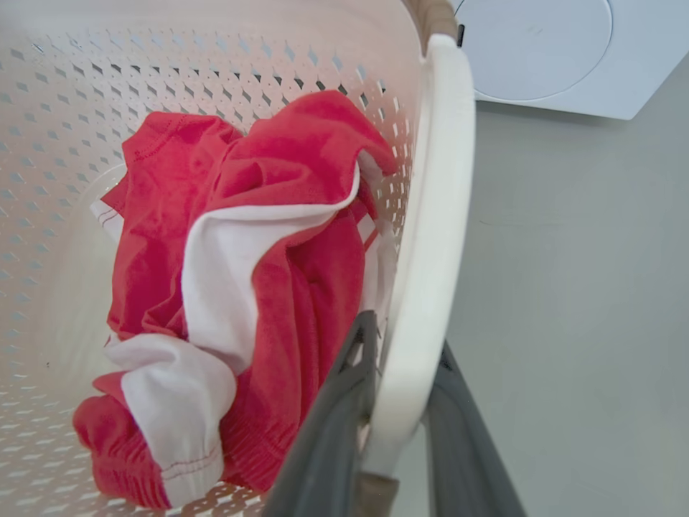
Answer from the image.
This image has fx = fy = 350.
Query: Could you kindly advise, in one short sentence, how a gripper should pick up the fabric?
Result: Pinch a raised fold of the cloth gently and lift it slowly so it doesn't snag.
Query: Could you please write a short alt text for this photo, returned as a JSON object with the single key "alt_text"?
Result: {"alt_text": "A gripper at the rim of a pale laundry basket holding a red and white garment, seen from above."}
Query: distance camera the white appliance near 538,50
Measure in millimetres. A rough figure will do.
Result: 244 mm
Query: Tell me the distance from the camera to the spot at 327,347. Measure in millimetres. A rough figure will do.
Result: 152 mm
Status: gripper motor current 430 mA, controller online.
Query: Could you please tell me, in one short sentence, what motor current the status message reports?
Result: The reported gripper motor current is 430 mA.
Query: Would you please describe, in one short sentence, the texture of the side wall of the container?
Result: The side wall is perforated with many small holes in a regular pattern.
